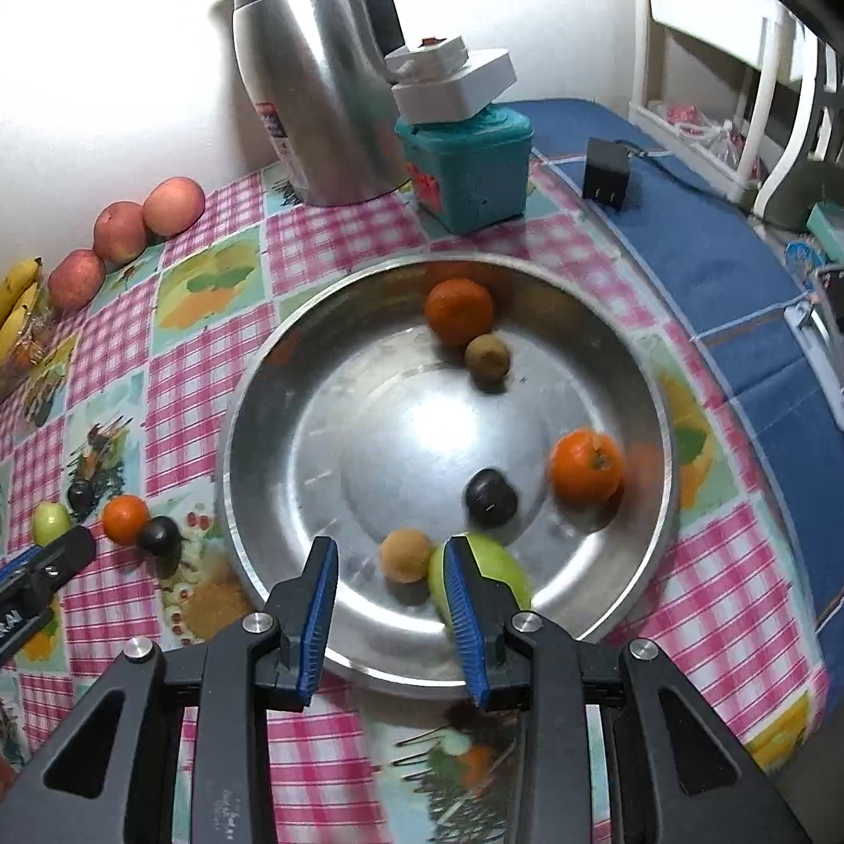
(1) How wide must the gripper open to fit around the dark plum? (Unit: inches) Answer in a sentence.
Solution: To grasp the dark plum, the gripper must open about 1.0 inches.
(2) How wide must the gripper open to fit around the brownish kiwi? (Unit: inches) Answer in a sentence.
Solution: To grasp the brownish kiwi, the gripper must open about 1.0 inches.
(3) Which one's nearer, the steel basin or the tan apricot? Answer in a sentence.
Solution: Looking at the steel basin and the tan apricot, the camera sits closer to the tan apricot.
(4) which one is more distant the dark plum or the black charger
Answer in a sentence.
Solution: Of the dark plum and the black charger, the one sitting further away is the black charger.
